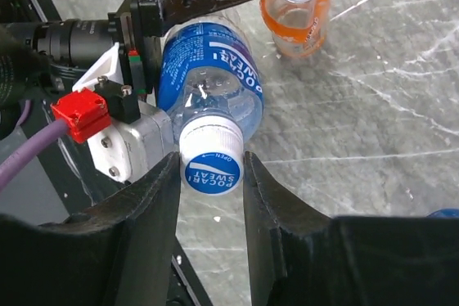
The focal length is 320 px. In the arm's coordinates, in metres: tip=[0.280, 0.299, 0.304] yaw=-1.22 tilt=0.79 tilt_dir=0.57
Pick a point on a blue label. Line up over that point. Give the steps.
Blue label: pixel (213, 171)
Spot straight below the gripper: (210, 159)
Offset right in the picture ≈ 0.004 m
Offset up in the picture ≈ -0.003 m
Picture right, in the arm's axes = (cos(yaw), sin(yaw)) = (cos(-1.22), sin(-1.22)) = (0.344, -0.939)
Picture up, in the arm's axes = (-sin(yaw), cos(yaw)) = (0.939, 0.344)
Move = offset right * picture right + offset up * picture up = 0.004 * (0.344, -0.939) + (-0.003) * (0.939, 0.344) = (-0.001, -0.005) m
Target = tip + move = (0.280, 0.299) + (-0.001, -0.005) = (0.279, 0.294) m
Distance to move = sqrt((-0.001)^2 + (-0.005)^2) = 0.005 m
Lined up before the move (within 0.02 m)? 0.005 < 0.02, so yes
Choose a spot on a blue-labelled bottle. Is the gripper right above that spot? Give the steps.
Blue-labelled bottle: pixel (211, 97)
Spot straight below the gripper: (210, 159)
Offset right in the picture ≈ -0.006 m
Offset up in the picture ≈ 0.028 m
Picture right, in the arm's axes = (cos(yaw), sin(yaw)) = (cos(-1.22), sin(-1.22)) = (0.344, -0.939)
Picture up, in the arm's axes = (-sin(yaw), cos(yaw)) = (0.939, 0.344)
Move = offset right * picture right + offset up * picture up = -0.006 * (0.344, -0.939) + 0.028 * (0.939, 0.344) = (0.024, 0.015) m
Target = tip + move = (0.280, 0.299) + (0.024, 0.015) = (0.304, 0.314) m
Distance to move = sqrt(0.024^2 + 0.015^2) = 0.028 m
Lined up (within 0.02 m)? 0.028 >= 0.02, so no
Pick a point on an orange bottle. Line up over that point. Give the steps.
Orange bottle: pixel (294, 2)
Spot straight below the gripper: (210, 159)
Offset right in the picture ≈ 0.036 m
Offset up in the picture ≈ 0.089 m
Picture right, in the arm's axes = (cos(yaw), sin(yaw)) = (cos(-1.22), sin(-1.22)) = (0.344, -0.939)
Picture up, in the arm's axes = (-sin(yaw), cos(yaw)) = (0.939, 0.344)
Move = offset right * picture right + offset up * picture up = 0.036 * (0.344, -0.939) + 0.089 * (0.939, 0.344) = (0.096, -0.003) m
Target = tip + move = (0.280, 0.299) + (0.096, -0.003) = (0.376, 0.296) m
Distance to move = sqrt(0.096^2 + (-0.003)^2) = 0.096 m
Lined up before the move (within 0.02 m)? 0.096 >= 0.02, so no
